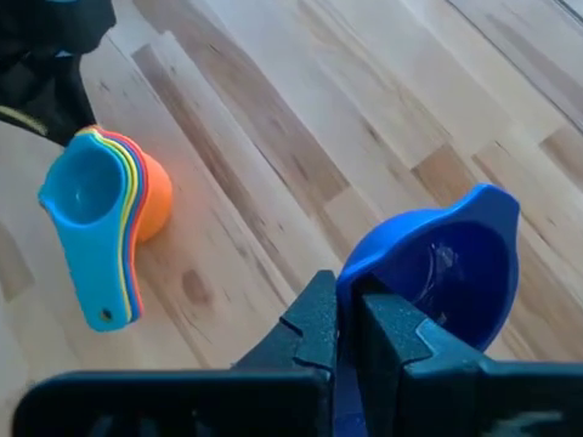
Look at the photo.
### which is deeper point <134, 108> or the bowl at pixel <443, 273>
Point <134, 108>

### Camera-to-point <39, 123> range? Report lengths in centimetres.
Roughly 28 centimeters

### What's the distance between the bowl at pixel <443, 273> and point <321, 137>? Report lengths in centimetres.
Roughly 23 centimeters

